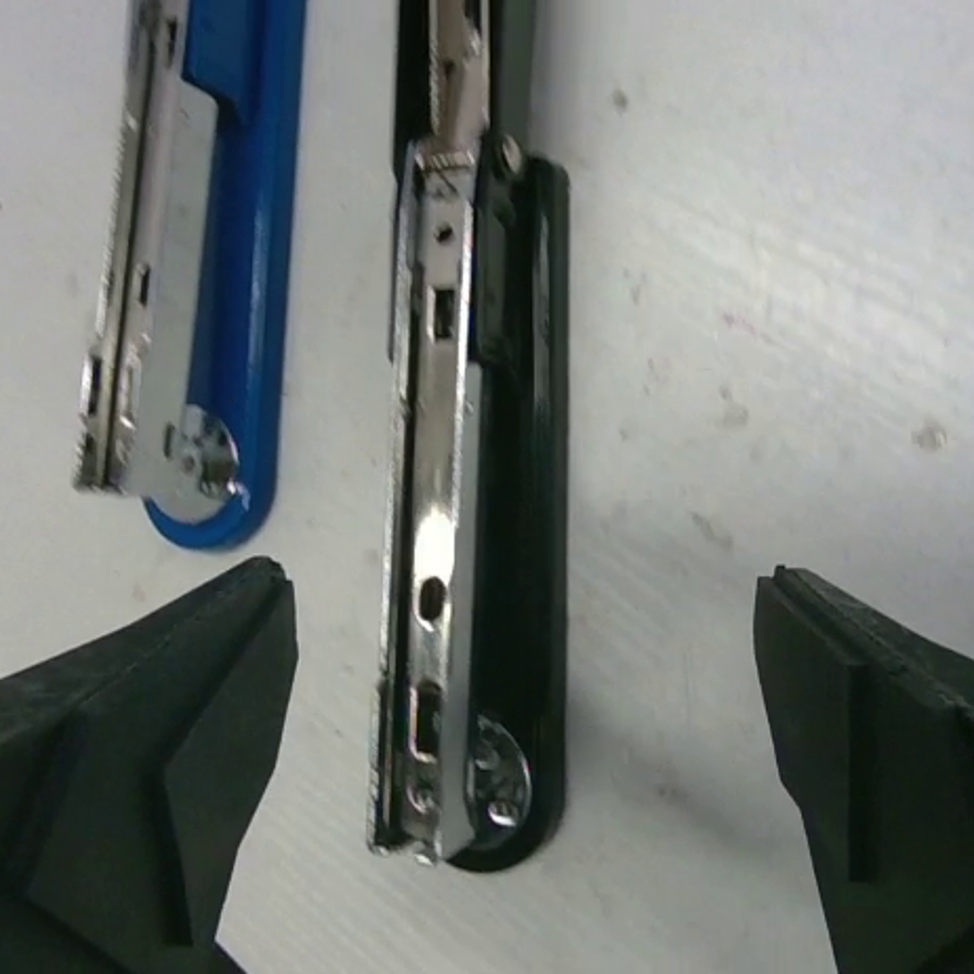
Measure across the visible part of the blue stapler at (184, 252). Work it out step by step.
True size ≈ 3.9 cm
Edge pixels: (109, 247), (286, 259)
Size in pixels = √((286 - 109)² + (259 - 247)²) = 177 px
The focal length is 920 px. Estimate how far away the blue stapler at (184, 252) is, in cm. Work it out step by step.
Depth = focal length × true size / size in pixels = 920 × 3.9 / 177 = 20.3 cm
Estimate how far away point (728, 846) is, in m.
0.182
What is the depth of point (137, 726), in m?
0.093
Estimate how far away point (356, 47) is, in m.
0.219
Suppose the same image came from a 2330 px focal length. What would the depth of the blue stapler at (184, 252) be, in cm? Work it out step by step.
Depth = focal length × true size / size in pixels = 2330 × 3.9 / 177 = 51.3 cm
